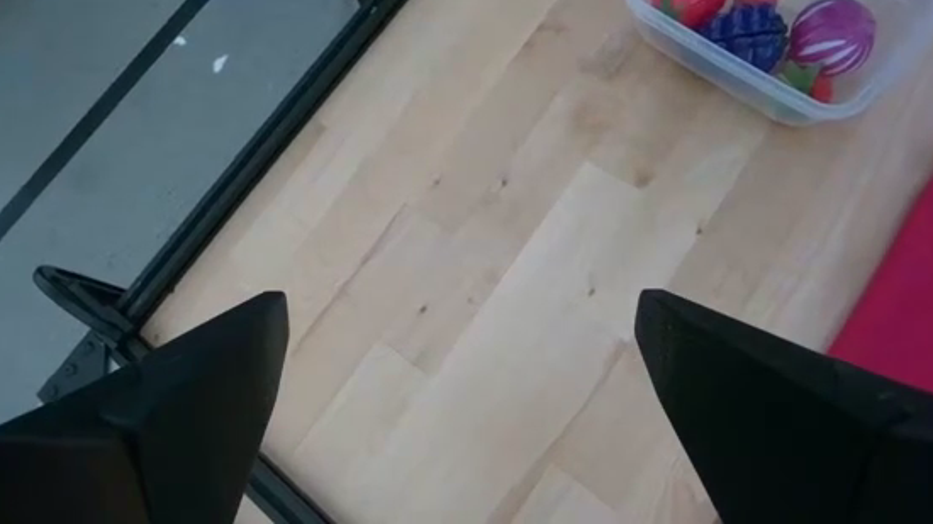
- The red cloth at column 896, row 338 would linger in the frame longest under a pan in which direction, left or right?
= right
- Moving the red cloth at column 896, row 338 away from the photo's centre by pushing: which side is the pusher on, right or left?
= left
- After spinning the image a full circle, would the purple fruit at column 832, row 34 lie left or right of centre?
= right
